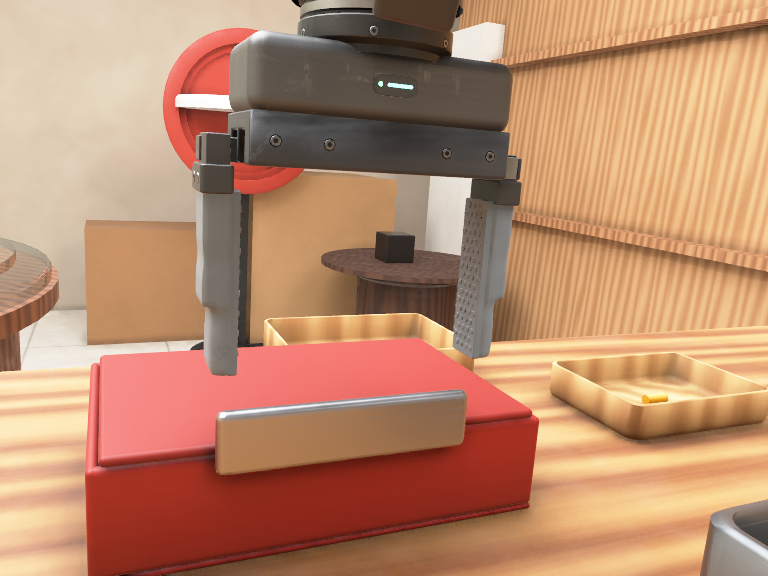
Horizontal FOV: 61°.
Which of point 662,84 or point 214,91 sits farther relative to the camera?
point 214,91

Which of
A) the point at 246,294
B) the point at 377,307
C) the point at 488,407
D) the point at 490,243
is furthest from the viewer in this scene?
the point at 246,294

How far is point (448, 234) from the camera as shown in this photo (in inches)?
132.64

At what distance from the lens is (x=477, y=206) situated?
29.9cm

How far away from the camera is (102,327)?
304.7 centimetres

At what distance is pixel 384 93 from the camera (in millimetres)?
247

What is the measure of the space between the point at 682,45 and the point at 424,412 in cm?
221.3

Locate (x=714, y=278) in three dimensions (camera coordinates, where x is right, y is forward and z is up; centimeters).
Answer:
(103.0, 201.5, 3.0)

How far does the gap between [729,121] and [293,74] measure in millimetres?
2077

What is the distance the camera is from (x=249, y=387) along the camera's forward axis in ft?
1.129

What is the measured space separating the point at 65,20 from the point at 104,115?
1.613ft

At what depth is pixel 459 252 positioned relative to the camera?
3268 millimetres

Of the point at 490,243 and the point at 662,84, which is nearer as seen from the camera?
the point at 490,243

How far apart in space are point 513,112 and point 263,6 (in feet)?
5.461

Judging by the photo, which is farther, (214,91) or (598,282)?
(214,91)

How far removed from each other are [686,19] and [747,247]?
0.778m

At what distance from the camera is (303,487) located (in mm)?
296

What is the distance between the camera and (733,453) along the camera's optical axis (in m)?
0.442

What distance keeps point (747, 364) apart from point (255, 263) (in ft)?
8.213

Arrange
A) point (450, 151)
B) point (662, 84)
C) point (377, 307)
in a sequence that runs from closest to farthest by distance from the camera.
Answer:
point (450, 151) < point (662, 84) < point (377, 307)

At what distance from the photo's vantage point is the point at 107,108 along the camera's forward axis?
3.487 meters

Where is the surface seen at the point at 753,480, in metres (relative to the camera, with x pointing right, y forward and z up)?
(0.231, 0.405, -0.120)

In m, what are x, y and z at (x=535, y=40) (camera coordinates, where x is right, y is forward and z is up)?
(0.662, 2.825, 1.081)
